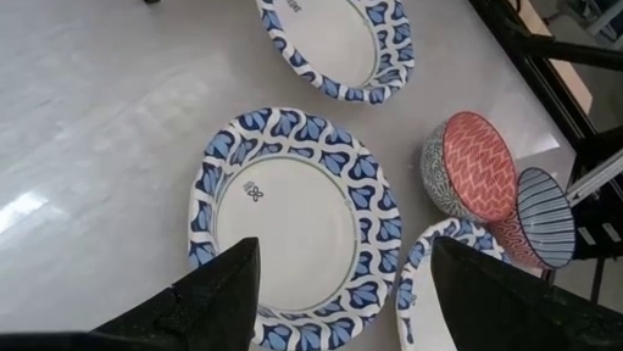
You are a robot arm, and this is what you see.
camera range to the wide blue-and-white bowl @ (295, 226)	0.340 metres.
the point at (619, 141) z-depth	0.632 metres.
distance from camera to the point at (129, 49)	0.307 metres.
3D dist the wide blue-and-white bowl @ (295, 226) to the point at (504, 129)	0.393 metres.
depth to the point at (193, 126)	0.318 metres.
